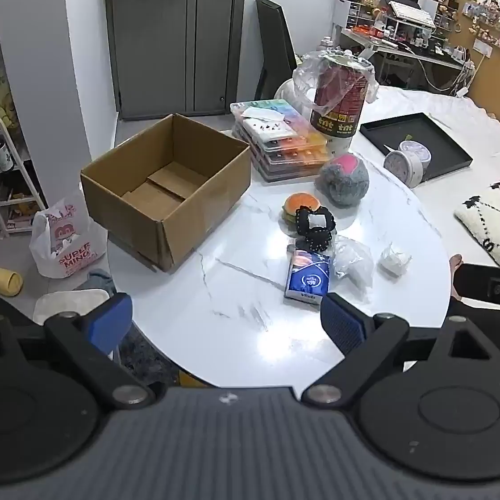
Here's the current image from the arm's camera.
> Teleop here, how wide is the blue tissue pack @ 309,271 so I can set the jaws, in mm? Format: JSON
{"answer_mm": 54}
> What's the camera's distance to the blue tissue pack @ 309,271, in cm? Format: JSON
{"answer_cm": 42.0}
